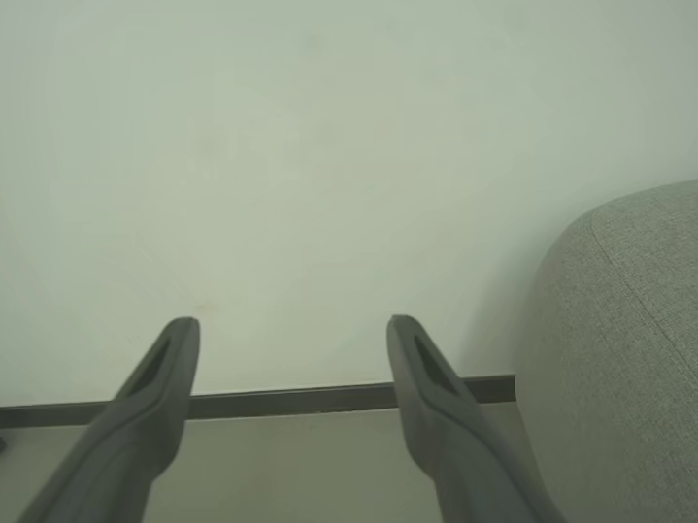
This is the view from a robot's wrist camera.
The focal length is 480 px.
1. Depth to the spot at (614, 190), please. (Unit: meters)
0.49 meters
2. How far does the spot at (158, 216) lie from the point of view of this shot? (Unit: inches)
21 inches
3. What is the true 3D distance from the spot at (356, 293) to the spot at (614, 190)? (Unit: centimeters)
29 centimeters
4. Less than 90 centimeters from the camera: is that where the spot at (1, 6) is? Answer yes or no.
yes
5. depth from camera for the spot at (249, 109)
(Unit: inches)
18 inches
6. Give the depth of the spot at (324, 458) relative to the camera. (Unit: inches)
24 inches
